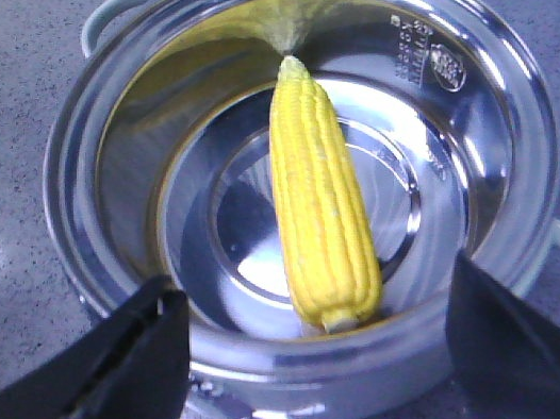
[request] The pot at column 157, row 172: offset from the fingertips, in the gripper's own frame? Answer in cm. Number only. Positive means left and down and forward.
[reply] [9.2, 4.2, 19.2]
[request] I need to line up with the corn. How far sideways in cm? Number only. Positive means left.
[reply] -0.6
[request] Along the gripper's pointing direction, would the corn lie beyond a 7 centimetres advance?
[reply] Yes
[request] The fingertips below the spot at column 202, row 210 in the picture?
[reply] Yes
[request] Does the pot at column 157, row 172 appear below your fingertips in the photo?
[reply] No
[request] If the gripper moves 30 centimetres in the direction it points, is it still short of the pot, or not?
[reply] No
